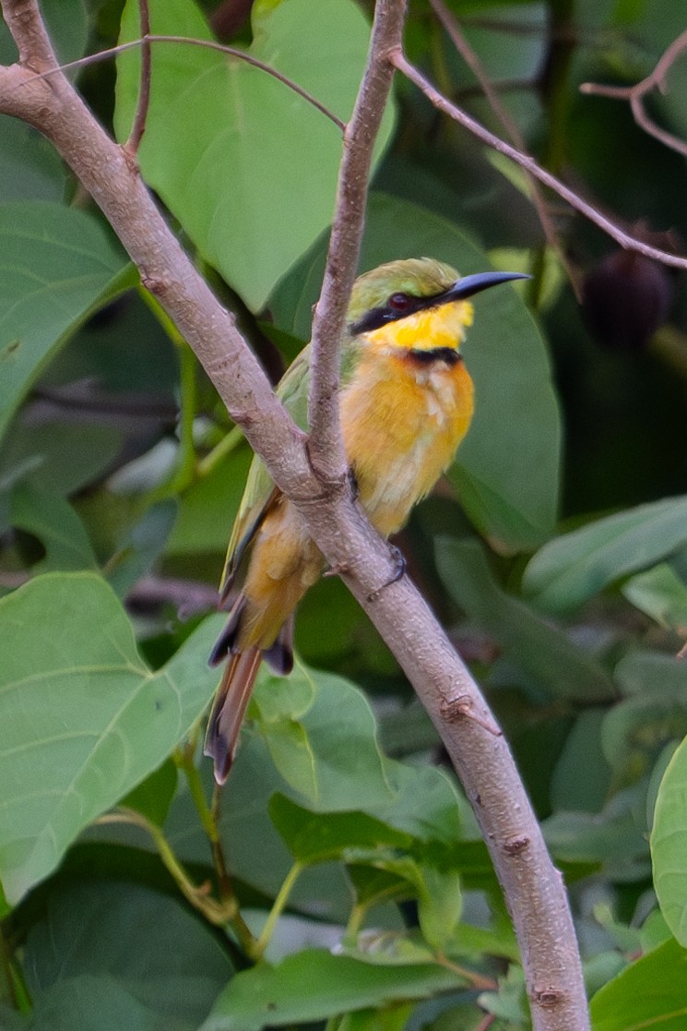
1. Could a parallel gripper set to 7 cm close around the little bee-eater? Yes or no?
Yes
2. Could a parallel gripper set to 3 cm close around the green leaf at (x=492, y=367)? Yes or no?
No
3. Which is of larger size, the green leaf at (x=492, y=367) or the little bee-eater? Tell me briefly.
In real life, the little bee-eater.
